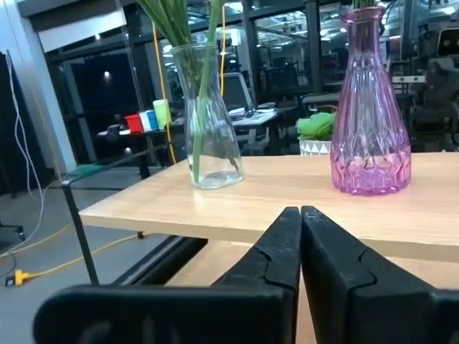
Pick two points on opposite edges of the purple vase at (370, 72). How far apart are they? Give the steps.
True size ≈ 14.6 cm
Opposite edges: (370, 7), (370, 194)
Size in pixels = 194 − 7 = 187 px
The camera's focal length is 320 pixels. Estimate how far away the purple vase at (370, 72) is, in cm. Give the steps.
Distance = focal length × true size ÷ size in pixels = 320 × 14.6 ÷ 187 = 25.0 cm
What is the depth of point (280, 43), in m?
3.404
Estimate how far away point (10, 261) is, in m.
2.361
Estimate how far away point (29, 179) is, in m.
3.683
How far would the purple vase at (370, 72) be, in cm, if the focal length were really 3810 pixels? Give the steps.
Distance = focal length × true size ÷ size in pixels = 3810 × 14.6 ÷ 187 = 297.5 cm
